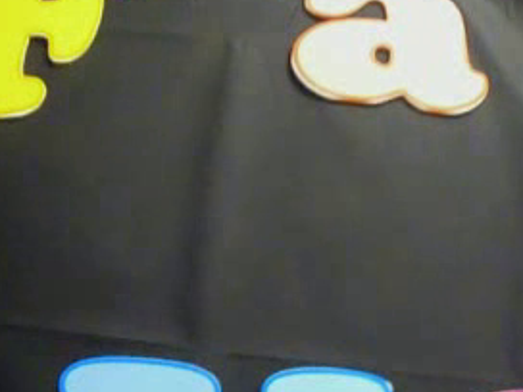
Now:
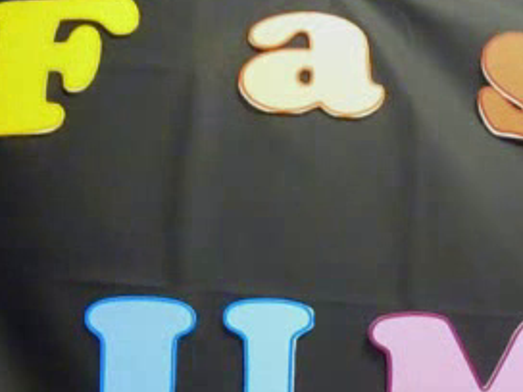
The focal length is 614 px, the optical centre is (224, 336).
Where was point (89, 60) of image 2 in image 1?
[86, 23]
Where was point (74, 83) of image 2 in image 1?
[63, 52]
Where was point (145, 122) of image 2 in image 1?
[158, 106]
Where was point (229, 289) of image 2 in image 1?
[271, 352]
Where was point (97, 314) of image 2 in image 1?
[78, 379]
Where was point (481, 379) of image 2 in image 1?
out of view
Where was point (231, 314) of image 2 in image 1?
[273, 388]
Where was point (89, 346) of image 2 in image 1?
out of view
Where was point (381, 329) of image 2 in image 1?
out of view
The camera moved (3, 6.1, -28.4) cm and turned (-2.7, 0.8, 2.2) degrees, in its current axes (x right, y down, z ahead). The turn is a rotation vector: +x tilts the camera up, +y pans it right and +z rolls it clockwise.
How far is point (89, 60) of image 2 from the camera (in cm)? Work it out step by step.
Match in image 1: (86, 23)
Lens distortion: too large to triangulate
Depth by eye ~ 93.5 cm
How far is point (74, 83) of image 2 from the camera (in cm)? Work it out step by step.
Match in image 1: (63, 52)
Lens distortion: too large to triangulate
Depth by eye ~ 93.0 cm
